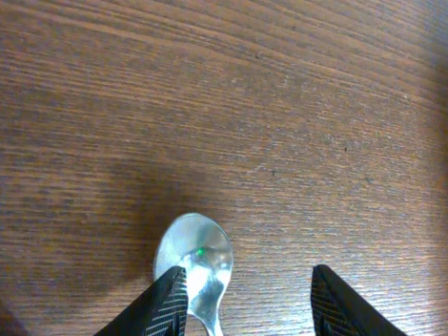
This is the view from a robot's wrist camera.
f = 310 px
(1) To center the gripper on the spoon at [195, 260], go left or right?
[A] left
[B] right
Solution: A
